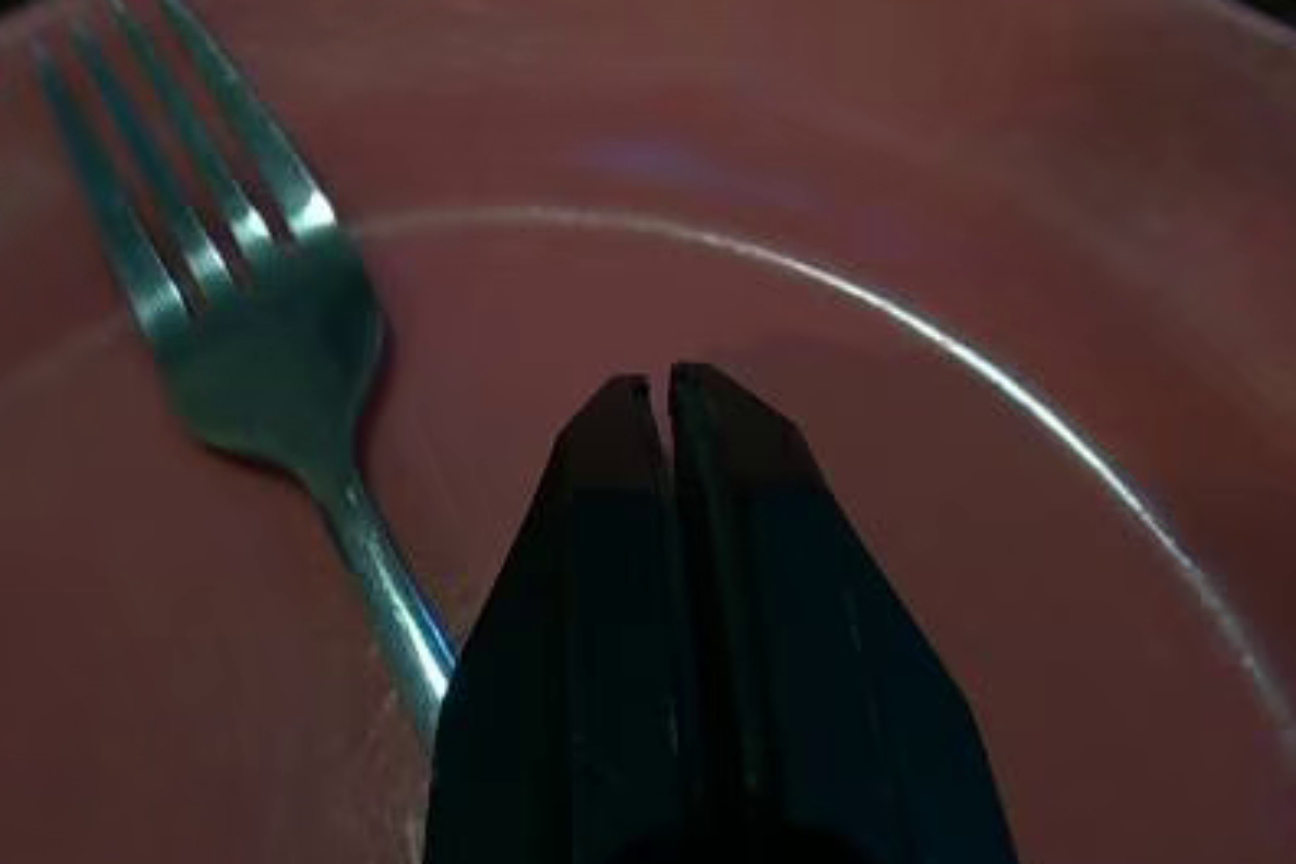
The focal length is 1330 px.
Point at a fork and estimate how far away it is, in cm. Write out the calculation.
Position in the image: (263, 342)
Edge pixels: (178, 412), (385, 320)
Size in the image = √((385 - 178)² + (412 - 320)²) = 227 px
True size ≈ 2.2 cm
Distance from the camera = focal length × true size / size in the image = 1330 × 2.2 / 227 = 12.9 cm
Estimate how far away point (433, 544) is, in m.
0.119
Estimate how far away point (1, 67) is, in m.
0.145
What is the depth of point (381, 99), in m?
0.145
